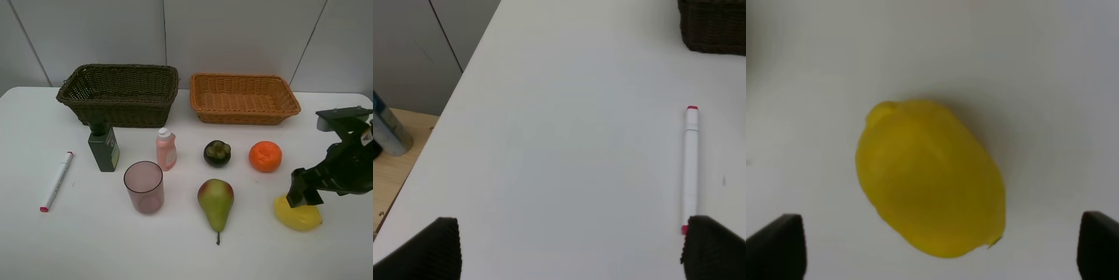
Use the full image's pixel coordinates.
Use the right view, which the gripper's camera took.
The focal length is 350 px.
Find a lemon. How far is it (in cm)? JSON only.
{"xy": [929, 178], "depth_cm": 16.5}
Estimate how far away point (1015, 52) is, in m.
0.199
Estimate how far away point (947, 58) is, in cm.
20.2
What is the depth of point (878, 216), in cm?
22.4
